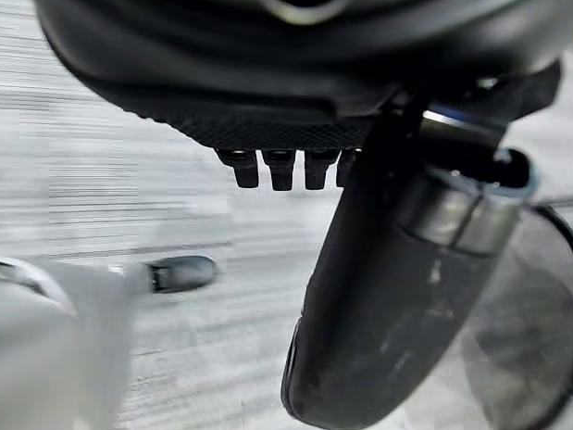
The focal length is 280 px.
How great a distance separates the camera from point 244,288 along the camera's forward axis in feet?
1.969

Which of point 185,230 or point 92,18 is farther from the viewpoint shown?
point 185,230

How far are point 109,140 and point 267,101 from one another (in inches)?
24.93

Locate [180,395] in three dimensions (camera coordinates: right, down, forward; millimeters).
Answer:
(-206, 350, 544)

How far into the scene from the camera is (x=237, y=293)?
595 mm

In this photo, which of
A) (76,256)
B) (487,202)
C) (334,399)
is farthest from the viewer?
(76,256)

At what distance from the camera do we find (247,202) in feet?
2.047

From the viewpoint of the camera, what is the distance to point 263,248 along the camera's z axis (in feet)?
2.037

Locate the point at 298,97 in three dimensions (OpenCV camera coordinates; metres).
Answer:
(0.002, -0.022, 0.053)

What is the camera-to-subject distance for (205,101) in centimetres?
5.7

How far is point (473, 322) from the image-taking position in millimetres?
777

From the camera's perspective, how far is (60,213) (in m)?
0.537

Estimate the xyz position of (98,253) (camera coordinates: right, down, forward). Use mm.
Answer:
(-351, 73, 543)

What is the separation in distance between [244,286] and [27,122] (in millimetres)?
512

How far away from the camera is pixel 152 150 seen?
58.9 cm

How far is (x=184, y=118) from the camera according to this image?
66 millimetres

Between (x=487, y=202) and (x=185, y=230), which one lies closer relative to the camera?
(x=487, y=202)

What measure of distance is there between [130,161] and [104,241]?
0.162 m

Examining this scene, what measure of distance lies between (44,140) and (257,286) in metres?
0.491

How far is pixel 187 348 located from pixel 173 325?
0.054m

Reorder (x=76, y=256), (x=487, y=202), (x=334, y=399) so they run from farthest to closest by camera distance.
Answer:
(x=76, y=256) > (x=334, y=399) > (x=487, y=202)

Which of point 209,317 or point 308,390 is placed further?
point 209,317
